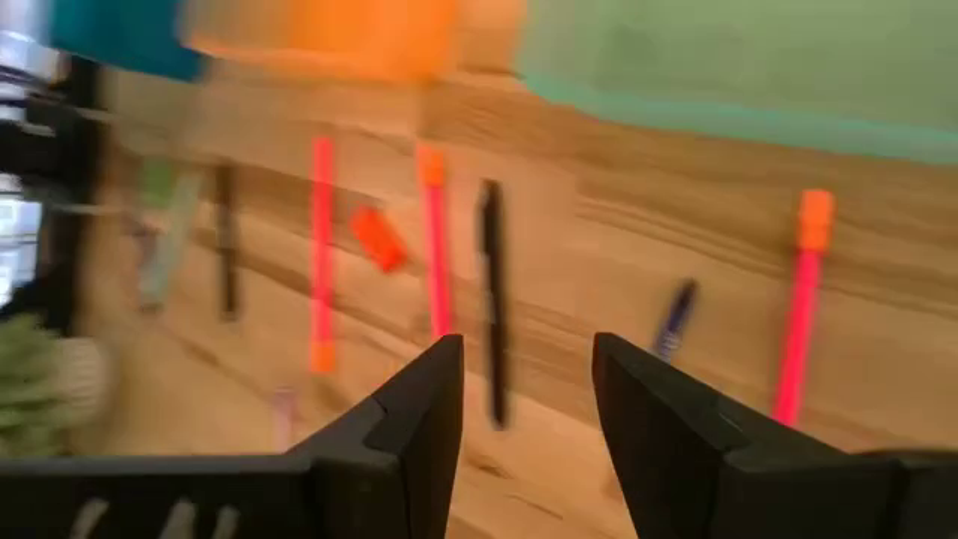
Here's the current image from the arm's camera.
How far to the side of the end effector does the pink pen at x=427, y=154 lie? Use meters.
0.051 m left.
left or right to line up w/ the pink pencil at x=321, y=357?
Left, I think.
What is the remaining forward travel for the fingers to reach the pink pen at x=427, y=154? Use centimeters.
Around 22.3 cm to go.
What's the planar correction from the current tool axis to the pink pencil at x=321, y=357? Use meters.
Shift 0.136 m left and 0.131 m down.
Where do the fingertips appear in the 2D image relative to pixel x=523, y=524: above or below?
In the 2D image, the fingertips are above pixel x=523, y=524.
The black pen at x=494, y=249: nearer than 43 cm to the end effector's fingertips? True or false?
true
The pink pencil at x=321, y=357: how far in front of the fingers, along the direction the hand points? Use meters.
It's 0.218 m.
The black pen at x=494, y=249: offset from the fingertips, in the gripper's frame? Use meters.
Go 0.007 m left, 0.033 m down and 0.178 m forward.
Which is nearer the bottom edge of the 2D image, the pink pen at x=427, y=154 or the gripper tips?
The gripper tips are nearer the bottom of the 2D image than the pink pen at x=427, y=154.
